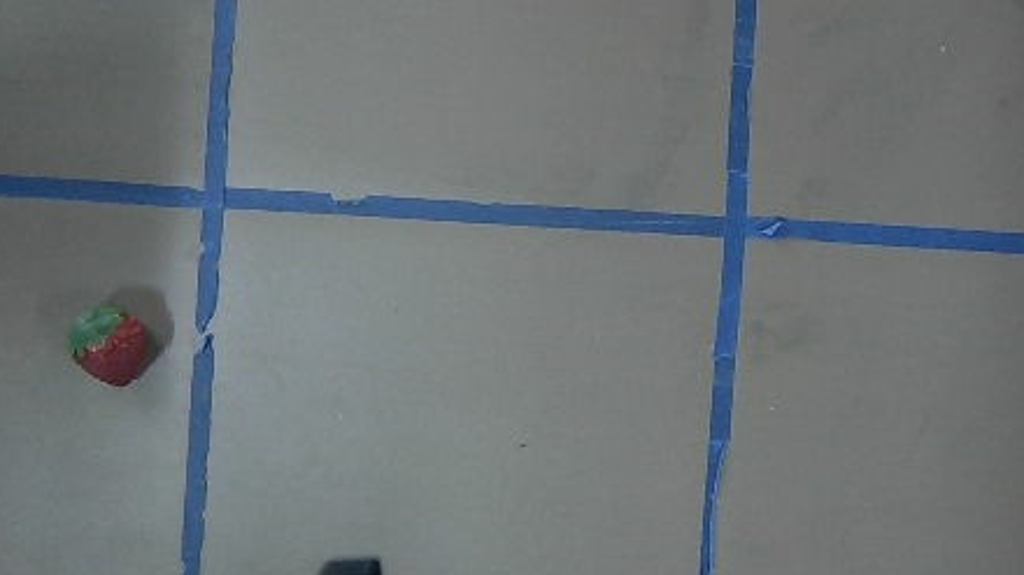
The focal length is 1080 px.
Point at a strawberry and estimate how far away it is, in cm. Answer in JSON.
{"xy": [112, 343], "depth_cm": 47.3}
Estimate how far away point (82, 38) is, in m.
0.50
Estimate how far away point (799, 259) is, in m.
0.51
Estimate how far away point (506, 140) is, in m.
0.51
